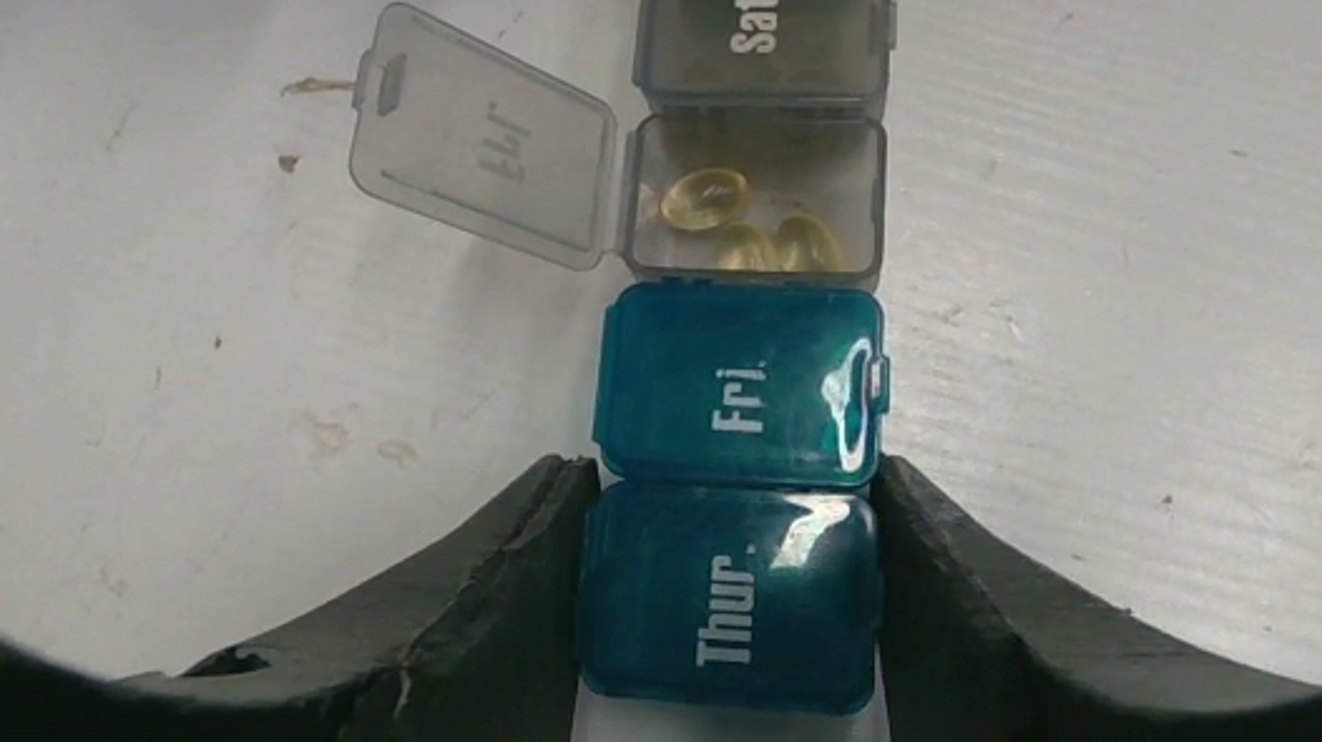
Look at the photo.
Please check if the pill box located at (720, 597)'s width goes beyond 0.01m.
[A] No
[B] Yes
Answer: B
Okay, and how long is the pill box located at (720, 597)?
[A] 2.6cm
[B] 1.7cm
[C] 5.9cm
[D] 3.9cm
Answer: D
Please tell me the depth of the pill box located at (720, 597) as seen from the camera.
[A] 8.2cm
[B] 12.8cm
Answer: B
